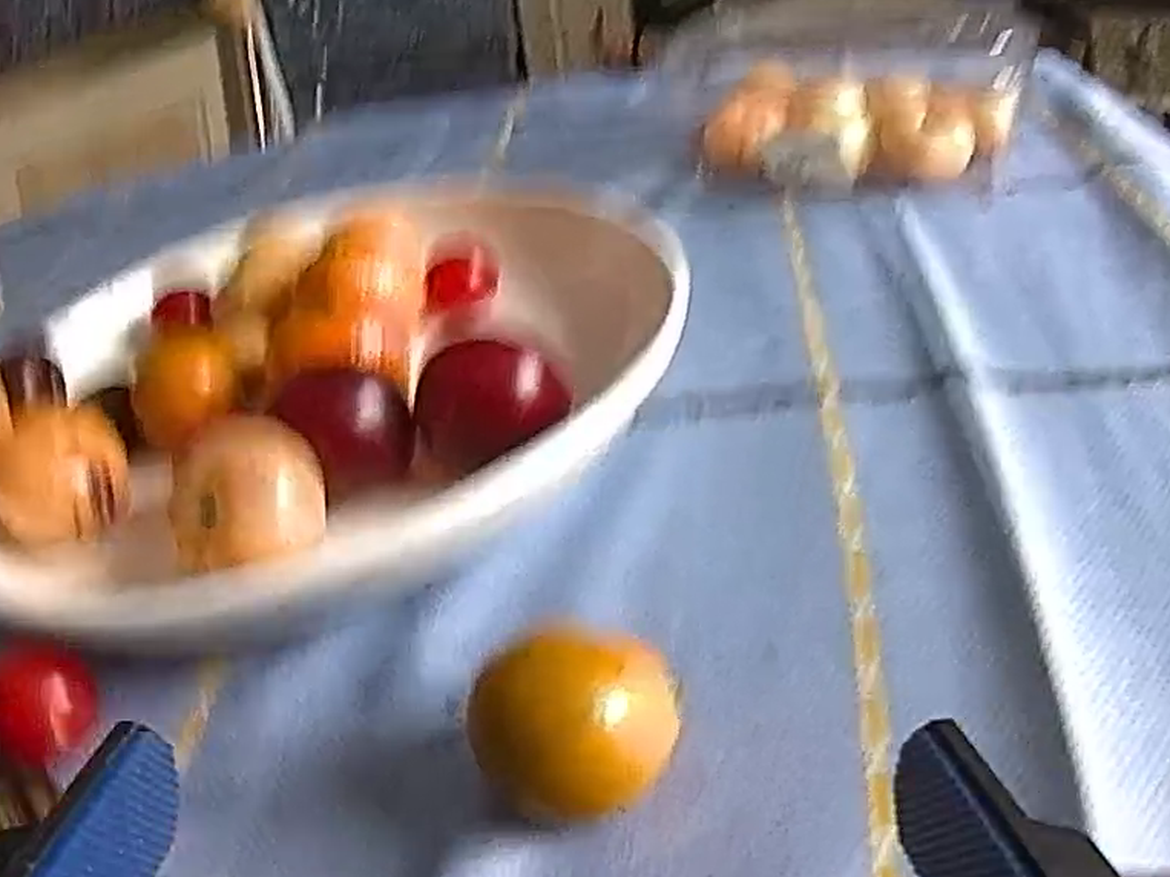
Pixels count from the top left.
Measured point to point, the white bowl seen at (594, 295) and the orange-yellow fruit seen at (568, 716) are 189mm apart.
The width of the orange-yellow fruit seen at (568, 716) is 38mm.
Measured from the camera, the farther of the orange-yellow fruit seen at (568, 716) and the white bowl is the white bowl.
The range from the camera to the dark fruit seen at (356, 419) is 237mm.
